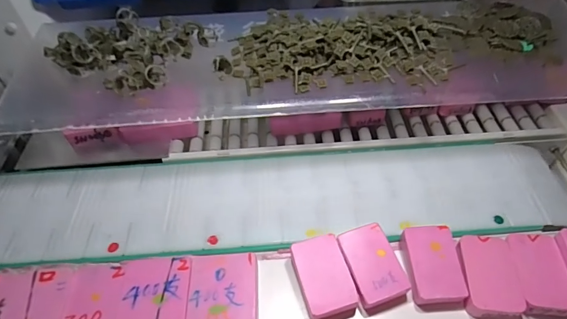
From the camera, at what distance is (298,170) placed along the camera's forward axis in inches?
16.34

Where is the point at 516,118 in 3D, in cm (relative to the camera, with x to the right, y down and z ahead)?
(30.4, -5.3, 47.4)

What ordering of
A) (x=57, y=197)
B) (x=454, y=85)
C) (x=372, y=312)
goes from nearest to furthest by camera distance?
(x=372, y=312) < (x=454, y=85) < (x=57, y=197)

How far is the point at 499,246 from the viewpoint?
1.087 ft

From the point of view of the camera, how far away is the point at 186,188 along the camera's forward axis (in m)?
0.405

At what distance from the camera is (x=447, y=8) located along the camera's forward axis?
0.448 m

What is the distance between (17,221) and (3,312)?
10.6cm

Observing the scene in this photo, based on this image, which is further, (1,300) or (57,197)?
(57,197)

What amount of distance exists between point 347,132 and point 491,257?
8.62 inches

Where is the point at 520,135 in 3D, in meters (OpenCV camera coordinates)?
(0.294, -0.029, 0.449)

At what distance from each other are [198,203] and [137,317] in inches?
4.92

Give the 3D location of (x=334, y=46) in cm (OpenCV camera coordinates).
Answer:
(5.1, -11.0, 37.1)

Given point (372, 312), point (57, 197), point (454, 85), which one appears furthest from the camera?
point (57, 197)

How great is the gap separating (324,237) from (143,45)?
0.260 meters

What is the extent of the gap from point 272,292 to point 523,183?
0.951 feet

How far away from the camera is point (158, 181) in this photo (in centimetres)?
41.3

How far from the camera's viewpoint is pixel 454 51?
1.306ft

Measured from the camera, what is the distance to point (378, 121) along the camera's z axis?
1.519 feet

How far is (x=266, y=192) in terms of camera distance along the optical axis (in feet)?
1.304

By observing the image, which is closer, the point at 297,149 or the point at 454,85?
the point at 454,85

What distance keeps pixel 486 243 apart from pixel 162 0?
61.6 cm

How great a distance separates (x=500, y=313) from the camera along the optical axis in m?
0.294

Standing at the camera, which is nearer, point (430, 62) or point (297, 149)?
point (430, 62)
